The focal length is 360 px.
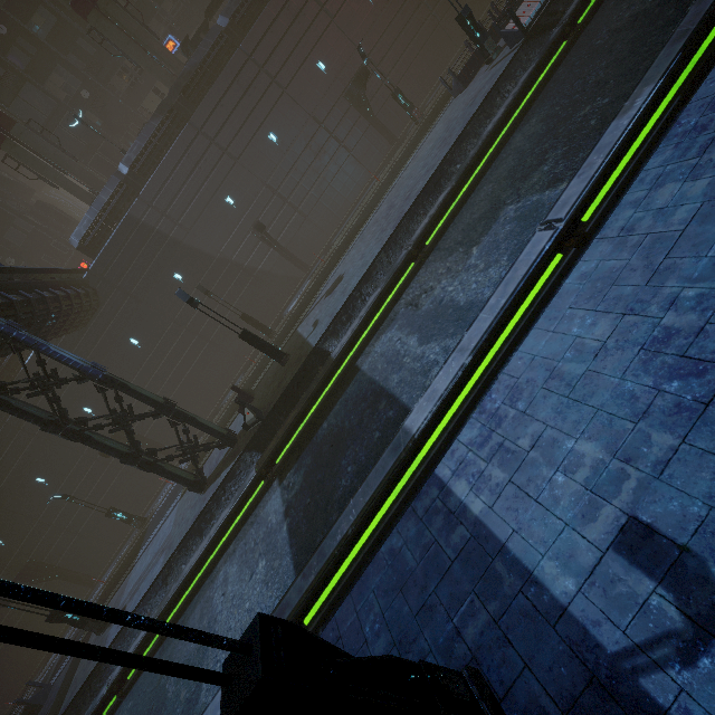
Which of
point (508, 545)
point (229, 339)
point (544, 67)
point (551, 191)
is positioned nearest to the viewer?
point (508, 545)

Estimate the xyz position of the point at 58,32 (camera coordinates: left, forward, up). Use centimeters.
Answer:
(2440, 2919, 2650)

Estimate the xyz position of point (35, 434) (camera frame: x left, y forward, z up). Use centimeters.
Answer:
(2292, 2542, -544)

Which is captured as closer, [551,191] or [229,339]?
[551,191]

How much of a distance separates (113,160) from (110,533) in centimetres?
3120

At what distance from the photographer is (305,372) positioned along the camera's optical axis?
14836mm

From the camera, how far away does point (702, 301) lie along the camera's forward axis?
12.4 feet

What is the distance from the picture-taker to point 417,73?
27.8 m

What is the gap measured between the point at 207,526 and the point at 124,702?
645 cm

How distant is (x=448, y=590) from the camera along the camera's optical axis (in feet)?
14.1

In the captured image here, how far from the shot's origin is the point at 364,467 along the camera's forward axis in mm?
9102

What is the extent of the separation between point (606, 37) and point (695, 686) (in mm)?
16341

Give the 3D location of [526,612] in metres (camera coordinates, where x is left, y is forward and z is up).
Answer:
(-1.67, 3.52, -2.51)

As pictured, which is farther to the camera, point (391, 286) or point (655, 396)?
point (391, 286)

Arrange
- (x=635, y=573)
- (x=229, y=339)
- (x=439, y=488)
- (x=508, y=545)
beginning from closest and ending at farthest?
(x=635, y=573)
(x=508, y=545)
(x=439, y=488)
(x=229, y=339)

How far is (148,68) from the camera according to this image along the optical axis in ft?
85.7

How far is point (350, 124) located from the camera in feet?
88.3

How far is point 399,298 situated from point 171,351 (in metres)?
20.5

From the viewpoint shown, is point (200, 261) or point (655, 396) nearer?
point (655, 396)

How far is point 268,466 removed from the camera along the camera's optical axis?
13531mm

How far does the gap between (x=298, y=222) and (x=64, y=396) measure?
20.9 meters

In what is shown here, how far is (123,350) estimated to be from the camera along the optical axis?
25.8 metres

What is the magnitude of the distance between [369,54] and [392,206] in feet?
57.7
